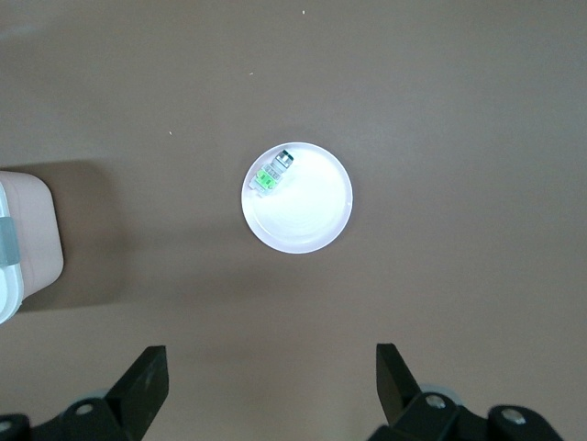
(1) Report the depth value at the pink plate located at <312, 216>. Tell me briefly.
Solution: Maybe 23.8 in.
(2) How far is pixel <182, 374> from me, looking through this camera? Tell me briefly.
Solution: About 25.6 in from the camera.
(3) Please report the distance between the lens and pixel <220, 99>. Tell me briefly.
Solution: About 23.2 in from the camera.
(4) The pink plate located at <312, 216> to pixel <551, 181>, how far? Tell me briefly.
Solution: Just about 16.1 in.
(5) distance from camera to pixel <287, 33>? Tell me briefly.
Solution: Roughly 22.6 in from the viewpoint.
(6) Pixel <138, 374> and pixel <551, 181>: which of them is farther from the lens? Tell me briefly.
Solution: I think pixel <551, 181>.
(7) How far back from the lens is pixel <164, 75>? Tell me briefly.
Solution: Roughly 23.1 in from the viewpoint.
